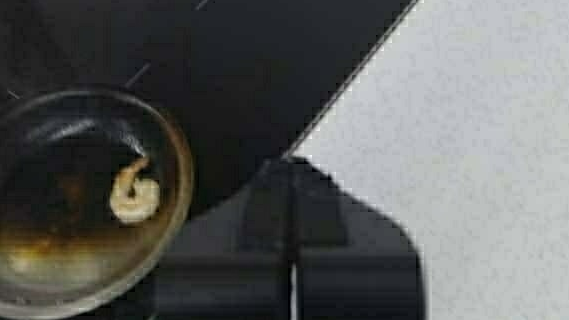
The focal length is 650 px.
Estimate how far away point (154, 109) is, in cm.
51.7
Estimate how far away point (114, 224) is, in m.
0.503
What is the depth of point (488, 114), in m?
0.542
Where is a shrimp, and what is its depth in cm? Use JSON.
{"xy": [137, 208], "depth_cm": 49.8}
